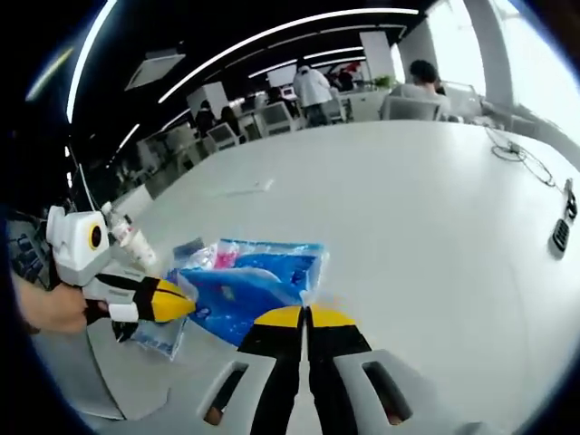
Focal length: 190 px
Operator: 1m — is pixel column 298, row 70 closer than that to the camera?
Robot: No
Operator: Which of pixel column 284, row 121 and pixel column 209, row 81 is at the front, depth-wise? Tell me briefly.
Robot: Pixel column 284, row 121 is the nearer one.
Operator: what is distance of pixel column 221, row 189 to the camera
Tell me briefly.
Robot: Looks like 0.54m.
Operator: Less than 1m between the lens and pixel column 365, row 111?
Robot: No
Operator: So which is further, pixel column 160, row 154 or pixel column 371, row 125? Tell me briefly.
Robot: Farther: pixel column 160, row 154
